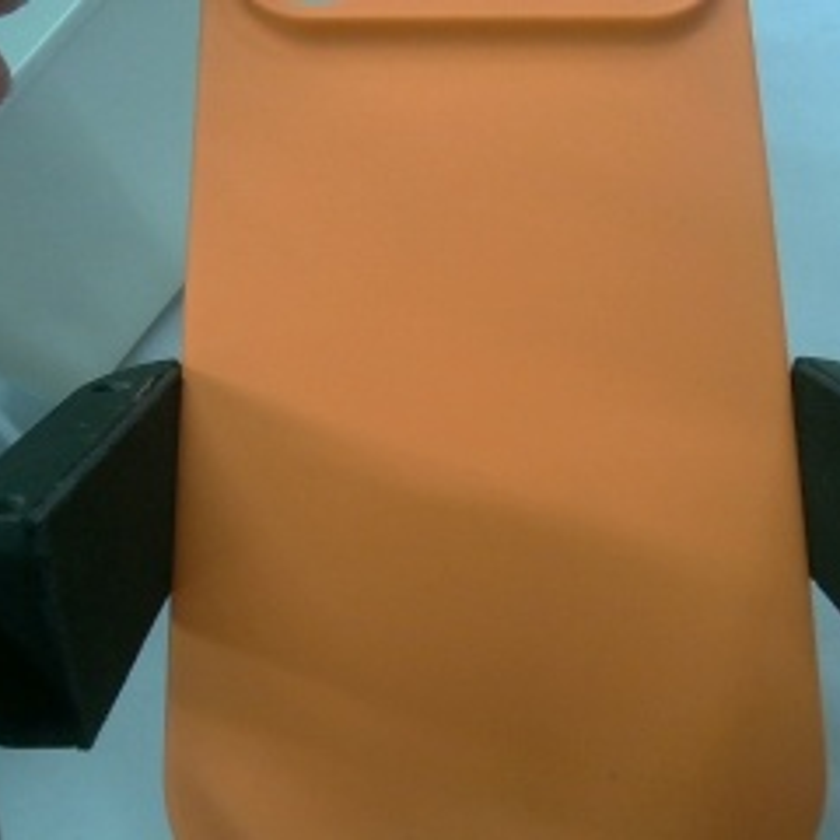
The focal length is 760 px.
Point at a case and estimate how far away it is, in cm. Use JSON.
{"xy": [477, 351], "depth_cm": 8.9}
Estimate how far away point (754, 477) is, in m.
0.087
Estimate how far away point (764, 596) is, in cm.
8.6
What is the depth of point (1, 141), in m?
0.225
